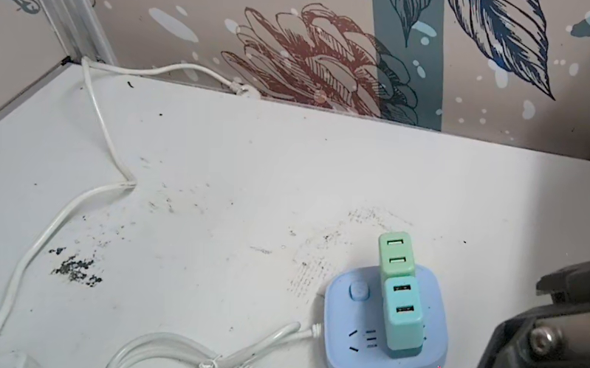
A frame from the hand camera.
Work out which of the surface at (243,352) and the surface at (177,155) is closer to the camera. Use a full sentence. Checking the surface at (243,352) against the surface at (177,155), the one with less depth is the surface at (243,352).
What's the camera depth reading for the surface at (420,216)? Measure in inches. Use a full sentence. The surface at (420,216) lies at roughly 19.9 in from the camera.
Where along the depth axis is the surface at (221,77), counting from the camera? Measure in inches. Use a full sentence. The depth of the surface at (221,77) is 30.7 in.
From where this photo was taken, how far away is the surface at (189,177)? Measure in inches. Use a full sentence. The distance between the lens and the surface at (189,177) is 23.6 in.
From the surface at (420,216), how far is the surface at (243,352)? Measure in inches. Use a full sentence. Between the surface at (420,216) and the surface at (243,352), the distance is 8.4 in.
